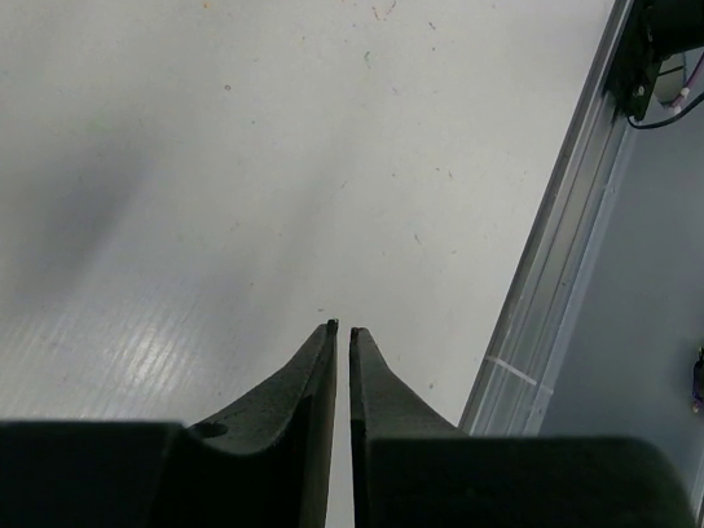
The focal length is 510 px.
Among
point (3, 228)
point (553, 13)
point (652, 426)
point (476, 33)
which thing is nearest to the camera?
point (3, 228)

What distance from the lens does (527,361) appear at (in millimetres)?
450

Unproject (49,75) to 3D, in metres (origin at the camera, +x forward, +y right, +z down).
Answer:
(0.235, -0.139, -0.086)

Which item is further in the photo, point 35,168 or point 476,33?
point 476,33

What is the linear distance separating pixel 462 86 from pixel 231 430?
37.0 cm

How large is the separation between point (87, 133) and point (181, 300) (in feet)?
0.31

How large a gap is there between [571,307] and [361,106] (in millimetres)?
292

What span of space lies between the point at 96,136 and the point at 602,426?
537 millimetres

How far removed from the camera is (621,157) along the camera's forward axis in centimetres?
52.9

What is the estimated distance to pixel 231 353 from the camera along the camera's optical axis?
0.29 meters

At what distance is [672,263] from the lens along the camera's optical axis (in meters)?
0.61

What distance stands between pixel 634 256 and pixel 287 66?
0.45 m

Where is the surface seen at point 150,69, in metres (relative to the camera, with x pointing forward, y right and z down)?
(0.260, -0.102, -0.099)

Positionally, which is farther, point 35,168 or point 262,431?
point 35,168

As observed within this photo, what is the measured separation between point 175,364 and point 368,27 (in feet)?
0.80

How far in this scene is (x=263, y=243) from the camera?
0.984 feet

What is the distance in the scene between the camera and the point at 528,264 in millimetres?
448

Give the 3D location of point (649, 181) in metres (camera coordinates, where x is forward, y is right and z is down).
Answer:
(0.568, 0.339, -0.094)

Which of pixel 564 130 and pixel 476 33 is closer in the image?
pixel 476 33

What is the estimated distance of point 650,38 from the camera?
521mm

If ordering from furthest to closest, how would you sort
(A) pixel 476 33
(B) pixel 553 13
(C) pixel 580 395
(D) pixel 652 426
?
(D) pixel 652 426 → (C) pixel 580 395 → (B) pixel 553 13 → (A) pixel 476 33

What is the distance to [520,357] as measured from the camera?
0.45 meters

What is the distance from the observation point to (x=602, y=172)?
0.51 meters
